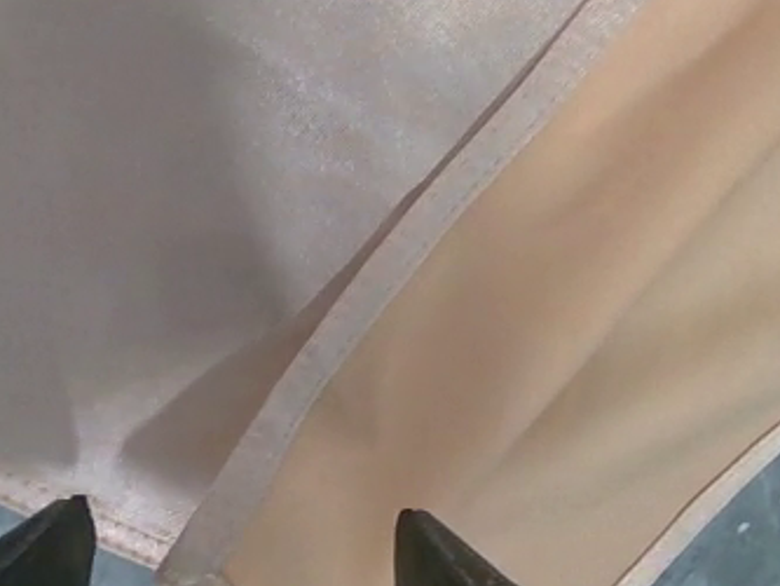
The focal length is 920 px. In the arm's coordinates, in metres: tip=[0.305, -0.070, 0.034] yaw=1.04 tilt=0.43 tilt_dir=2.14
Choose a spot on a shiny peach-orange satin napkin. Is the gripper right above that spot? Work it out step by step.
Shiny peach-orange satin napkin: pixel (258, 202)
Going straight down, the gripper lands at: (219, 450)
Error right in the picture ≈ 0.007 m
Error up in the picture ≈ 0.047 m
Picture right, in the arm's axes = (cos(yaw), sin(yaw)) = (cos(1.04), sin(1.04)) = (0.506, 0.862)
Picture up, in the arm's axes = (-sin(yaw), cos(yaw)) = (-0.862, 0.506)
Move = error right × picture right + error up × picture up = 0.007 × (0.506, 0.862) + 0.047 × (-0.862, 0.506) = (-0.037, 0.030) m
Goal = tip + move = (0.305, -0.070) + (-0.037, 0.030) = (0.268, -0.040) m
Length of the move = √((-0.037)² + 0.030²) = 0.048 m
Lined up (within 0.02 m)? 0.048 ≥ 0.02, so no
